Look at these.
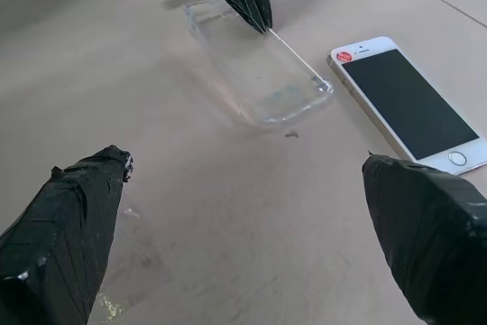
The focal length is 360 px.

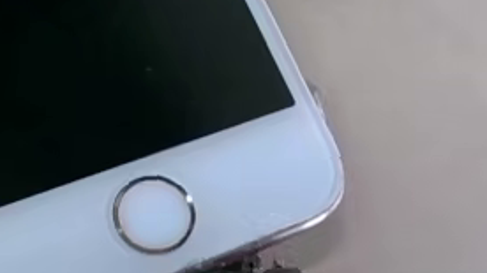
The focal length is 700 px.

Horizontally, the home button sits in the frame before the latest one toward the right.
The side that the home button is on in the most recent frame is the left.
